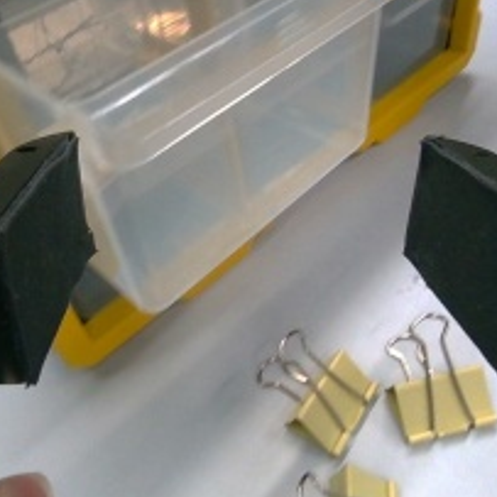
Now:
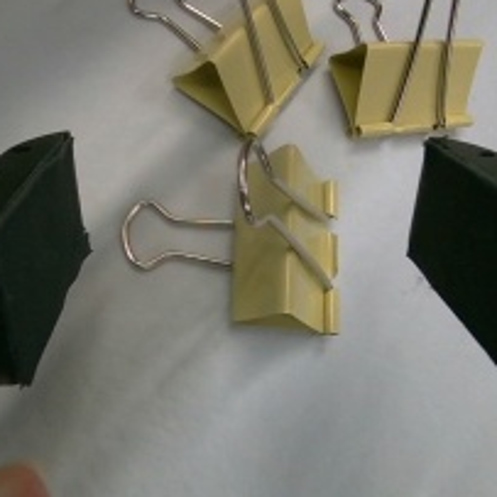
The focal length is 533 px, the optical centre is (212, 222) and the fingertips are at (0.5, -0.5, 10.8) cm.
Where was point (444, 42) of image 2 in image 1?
[449, 372]
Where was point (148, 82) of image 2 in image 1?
[272, 427]
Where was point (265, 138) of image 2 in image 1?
[346, 455]
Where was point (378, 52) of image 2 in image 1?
[403, 390]
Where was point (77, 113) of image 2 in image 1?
[227, 451]
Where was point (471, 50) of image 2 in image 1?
[474, 371]
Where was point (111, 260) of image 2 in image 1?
out of view
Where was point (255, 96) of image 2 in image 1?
[333, 429]
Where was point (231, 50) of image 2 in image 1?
[309, 408]
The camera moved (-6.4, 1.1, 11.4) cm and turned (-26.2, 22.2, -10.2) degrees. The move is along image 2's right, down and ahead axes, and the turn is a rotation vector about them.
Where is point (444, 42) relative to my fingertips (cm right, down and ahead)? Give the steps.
Match in image 1: (449, 372)
Lens distortion: small
Corrected for the turn = (449, 372) rotated by (26.2, -22.2, 10.2) degrees = (217, 138)
Parallax in x = 217 - 444 = -227 px
Pixels from centre = 217 - 212 = 5 px
Depth = (focal length × move right - pixels from centre × move ahead) / parallax = (533 × (-6.4) - 5 × 11.4) / (-227) = (-3411.2 - 57) / (-227) = -3468.2 / (-227) = 15.3 cm
Right of the camera = (x - centre x) × depth / focal length = (444 - 212) × 15.3 / 533 = 6.7 cm
Down from the camera = (y - centre y) × depth / focal length = (42 - 222) × 15.3 / 533 = -5.2 cm
From the fingertips = (right, down, depth) - fingertips = (6.7, -5.2, 15.3) - (0.5, -0.5, 10.8) = (6.2, -4.7, 4.5) cm
Would the fingertips close on that exact spot? no
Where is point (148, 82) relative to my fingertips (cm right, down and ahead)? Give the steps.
Match in image 1: (272, 427)
Lens distortion: small
Corrected for the turn = (272, 427) rotated by (26.2, -22.2, 10.2) degrees = (46, 163)
Parallax in x = 46 - 148 = -102 px
Pixels from centre = 46 - 212 = -166 px
Depth = (focal length × move right - pixels from centre × move ahead) / parallax = (533 × (-6.4) - (-166) × 11.4) / (-102) = (-3411.2 - (-1892.4)) / (-102) = -1518.8 / (-102) = 14.9 cm
Right of the camera = (x - centre x) × depth / focal length = (148 - 212) × 14.9 / 533 = -1.8 cm
Down from the camera = (y - centre y) × depth / focal length = (82 - 222) × 14.9 / 533 = -3.9 cm
From the fingertips = (right, down, depth) - fingertips = (-1.8, -3.9, 14.9) - (0.5, -0.5, 10.8) = (-2.3, -3.4, 4.1) cm
Would the fingertips close on that exact spot? no
